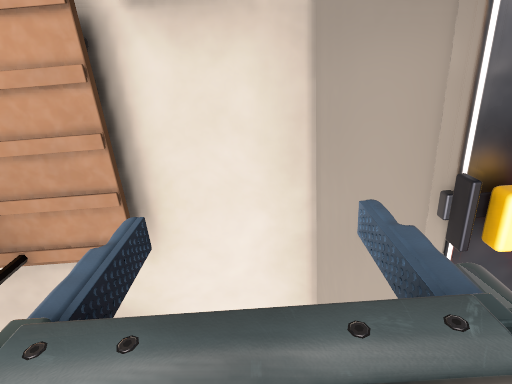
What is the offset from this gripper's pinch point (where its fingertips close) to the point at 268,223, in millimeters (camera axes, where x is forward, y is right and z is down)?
(1111, 54, 113)

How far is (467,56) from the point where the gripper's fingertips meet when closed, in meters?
0.263

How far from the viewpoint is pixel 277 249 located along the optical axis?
132.2 centimetres

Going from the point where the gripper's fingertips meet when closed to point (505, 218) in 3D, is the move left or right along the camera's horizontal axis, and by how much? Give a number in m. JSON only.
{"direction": "right", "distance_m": 0.223}

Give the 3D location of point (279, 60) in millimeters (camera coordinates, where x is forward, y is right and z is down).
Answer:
(1041, 80, -446)

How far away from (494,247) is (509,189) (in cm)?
5.6

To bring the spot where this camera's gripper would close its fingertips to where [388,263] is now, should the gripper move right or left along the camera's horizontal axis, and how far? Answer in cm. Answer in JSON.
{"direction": "right", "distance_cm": 5.6}

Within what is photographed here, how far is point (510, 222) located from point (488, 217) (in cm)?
2.0

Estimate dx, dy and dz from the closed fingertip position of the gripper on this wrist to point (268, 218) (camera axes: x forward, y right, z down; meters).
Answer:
(1.103, 0.053, 0.092)

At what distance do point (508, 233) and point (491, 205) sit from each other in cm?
2.8

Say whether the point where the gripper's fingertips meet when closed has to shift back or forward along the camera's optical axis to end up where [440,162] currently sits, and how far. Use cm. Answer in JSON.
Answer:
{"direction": "forward", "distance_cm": 16.7}

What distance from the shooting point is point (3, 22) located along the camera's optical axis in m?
0.854

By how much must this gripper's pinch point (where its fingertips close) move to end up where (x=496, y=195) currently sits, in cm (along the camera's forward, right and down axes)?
(11.5, 22.0, -1.4)

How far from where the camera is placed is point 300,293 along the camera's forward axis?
141.2 centimetres

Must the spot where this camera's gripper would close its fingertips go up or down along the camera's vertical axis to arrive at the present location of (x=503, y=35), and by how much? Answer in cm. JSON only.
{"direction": "up", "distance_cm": 14.7}

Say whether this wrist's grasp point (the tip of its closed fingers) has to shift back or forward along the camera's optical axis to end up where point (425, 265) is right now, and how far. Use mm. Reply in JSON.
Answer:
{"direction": "back", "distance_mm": 59}

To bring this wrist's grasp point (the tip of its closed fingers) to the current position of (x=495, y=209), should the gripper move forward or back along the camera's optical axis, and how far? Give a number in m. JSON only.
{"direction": "forward", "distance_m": 0.117}

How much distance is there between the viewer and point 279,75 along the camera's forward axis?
105.9cm

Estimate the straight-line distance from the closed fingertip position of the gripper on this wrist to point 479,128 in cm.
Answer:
25.1

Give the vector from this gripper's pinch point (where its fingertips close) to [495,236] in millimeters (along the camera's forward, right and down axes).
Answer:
(120, 223, 23)
